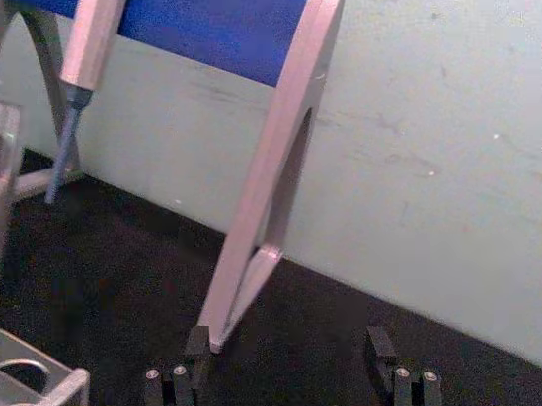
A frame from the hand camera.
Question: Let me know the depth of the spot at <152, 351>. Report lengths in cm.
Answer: 29.2 centimetres

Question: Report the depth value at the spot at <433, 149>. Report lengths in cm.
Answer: 37.5 centimetres

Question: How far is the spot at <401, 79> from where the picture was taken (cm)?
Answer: 36.3 centimetres

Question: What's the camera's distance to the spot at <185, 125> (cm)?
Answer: 45.2 centimetres

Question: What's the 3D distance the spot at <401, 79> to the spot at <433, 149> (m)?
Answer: 0.073 metres

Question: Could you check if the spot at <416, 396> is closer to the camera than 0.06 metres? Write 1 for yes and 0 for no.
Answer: 0

